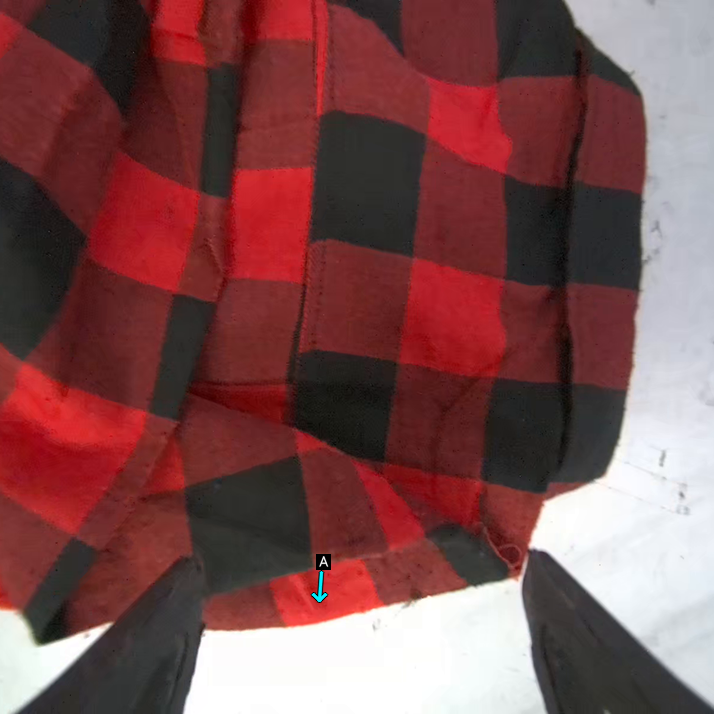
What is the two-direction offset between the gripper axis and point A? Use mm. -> Left: 14 mm, then down: 66 mm.
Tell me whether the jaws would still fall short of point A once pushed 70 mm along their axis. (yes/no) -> No.
